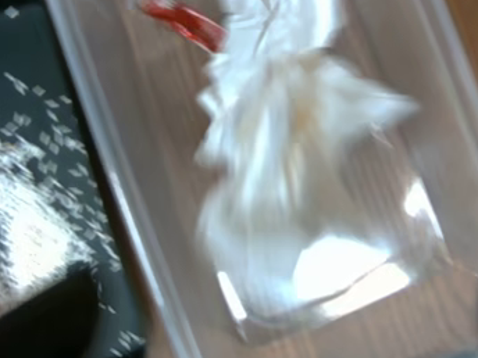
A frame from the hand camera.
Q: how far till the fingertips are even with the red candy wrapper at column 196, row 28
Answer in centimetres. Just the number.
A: 24.9
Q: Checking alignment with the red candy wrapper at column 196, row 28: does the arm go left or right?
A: left
